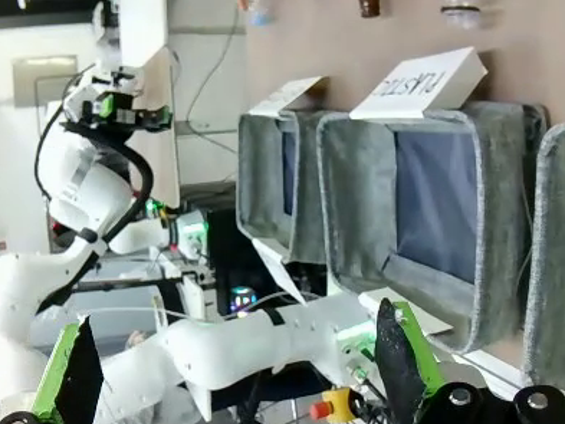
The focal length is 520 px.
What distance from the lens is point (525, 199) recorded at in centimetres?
43.3

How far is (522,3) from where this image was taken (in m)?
0.440

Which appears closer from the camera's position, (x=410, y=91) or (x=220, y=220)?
(x=410, y=91)

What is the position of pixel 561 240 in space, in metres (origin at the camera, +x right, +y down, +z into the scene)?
(0.217, 0.023, 0.368)

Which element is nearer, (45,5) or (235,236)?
(235,236)

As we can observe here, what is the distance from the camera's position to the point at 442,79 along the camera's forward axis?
1.556ft

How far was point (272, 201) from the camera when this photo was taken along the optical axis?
1.004 m

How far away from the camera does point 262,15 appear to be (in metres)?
0.985

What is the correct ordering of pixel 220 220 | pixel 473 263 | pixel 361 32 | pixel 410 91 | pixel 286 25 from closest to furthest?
pixel 410 91, pixel 473 263, pixel 361 32, pixel 286 25, pixel 220 220

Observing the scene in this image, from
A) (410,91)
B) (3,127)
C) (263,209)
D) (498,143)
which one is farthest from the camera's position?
(3,127)

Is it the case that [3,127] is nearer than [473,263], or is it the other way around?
[473,263]

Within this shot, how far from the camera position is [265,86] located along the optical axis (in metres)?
1.039

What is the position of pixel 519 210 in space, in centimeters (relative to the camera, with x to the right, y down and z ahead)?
(20.9, -0.1, 43.1)

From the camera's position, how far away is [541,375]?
0.381m

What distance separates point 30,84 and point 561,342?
5.899 metres

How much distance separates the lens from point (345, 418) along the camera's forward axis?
1048 millimetres

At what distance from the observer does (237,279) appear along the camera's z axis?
2203mm

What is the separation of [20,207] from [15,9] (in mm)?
2293

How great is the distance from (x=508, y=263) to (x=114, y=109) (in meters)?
0.646

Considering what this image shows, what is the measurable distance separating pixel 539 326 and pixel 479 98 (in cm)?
25.3

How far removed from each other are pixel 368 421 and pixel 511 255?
66.9cm

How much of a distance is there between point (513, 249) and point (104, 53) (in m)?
5.703

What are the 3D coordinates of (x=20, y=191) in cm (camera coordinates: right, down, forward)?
(-282.5, -21.4, 519.7)
